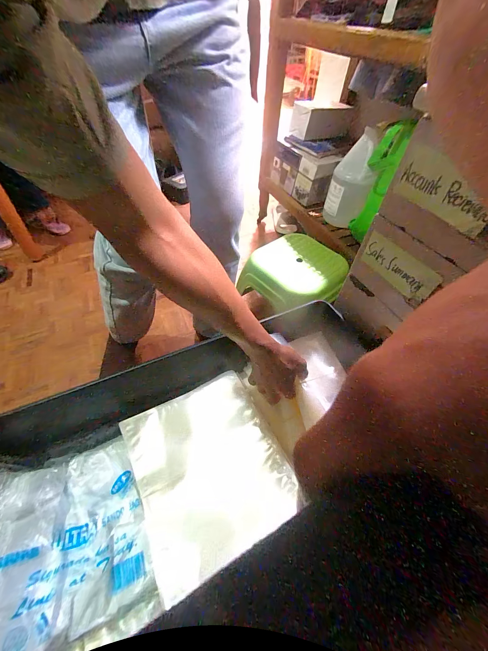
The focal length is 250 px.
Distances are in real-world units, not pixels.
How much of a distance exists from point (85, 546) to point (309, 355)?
21.16 inches

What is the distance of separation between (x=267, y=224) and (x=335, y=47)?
646mm

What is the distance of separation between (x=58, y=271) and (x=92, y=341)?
435 millimetres

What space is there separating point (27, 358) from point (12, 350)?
0.197 feet

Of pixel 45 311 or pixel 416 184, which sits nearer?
pixel 416 184

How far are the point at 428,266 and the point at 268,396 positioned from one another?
13.56 inches

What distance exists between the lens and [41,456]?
468 mm

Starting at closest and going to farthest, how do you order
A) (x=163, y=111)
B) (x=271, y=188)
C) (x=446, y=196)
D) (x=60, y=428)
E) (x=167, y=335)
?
(x=446, y=196), (x=163, y=111), (x=60, y=428), (x=167, y=335), (x=271, y=188)

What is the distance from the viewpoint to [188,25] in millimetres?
340

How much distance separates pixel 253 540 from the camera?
390 millimetres

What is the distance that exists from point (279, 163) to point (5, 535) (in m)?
1.273

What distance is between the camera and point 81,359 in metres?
0.810

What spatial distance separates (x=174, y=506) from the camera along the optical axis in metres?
0.435

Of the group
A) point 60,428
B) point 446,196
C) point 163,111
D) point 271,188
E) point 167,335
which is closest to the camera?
point 446,196

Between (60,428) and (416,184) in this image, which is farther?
(60,428)

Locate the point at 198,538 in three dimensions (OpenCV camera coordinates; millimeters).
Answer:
(-74, 347, 405)

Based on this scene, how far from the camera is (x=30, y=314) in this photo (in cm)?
90.4

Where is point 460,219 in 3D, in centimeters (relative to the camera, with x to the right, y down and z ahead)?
(26.4, -12.9, 30.3)

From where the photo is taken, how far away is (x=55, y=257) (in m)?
1.082

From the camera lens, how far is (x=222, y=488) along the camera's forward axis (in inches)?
17.78

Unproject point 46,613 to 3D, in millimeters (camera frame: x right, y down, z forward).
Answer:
(-285, 415, 359)

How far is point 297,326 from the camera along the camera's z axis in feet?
2.016

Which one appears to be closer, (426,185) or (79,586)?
(426,185)
